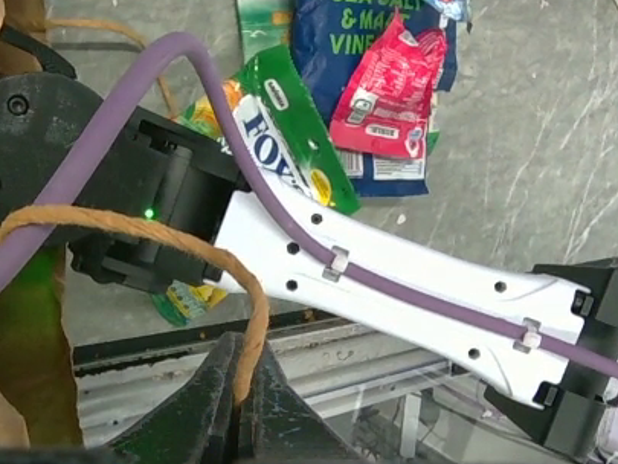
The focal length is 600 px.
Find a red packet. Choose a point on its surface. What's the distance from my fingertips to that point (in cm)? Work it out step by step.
Where the fingertips would meet: at (278, 349), depth: about 14.9 cm
Red packet: at (382, 113), depth: about 44.5 cm
Forward = object depth - fingertip depth = 44.5 - 14.9 = 29.6 cm
Right of the fingertips: about 8.0 cm
Down from the fingertips: about -13.8 cm
Distance = sqrt(forward^2 + right^2 + down^2) = sqrt(29.6^2 + 8.0^2 + (-13.8)^2) = 33.6 cm
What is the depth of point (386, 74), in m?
0.423
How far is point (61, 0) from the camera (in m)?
0.354
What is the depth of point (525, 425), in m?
0.298
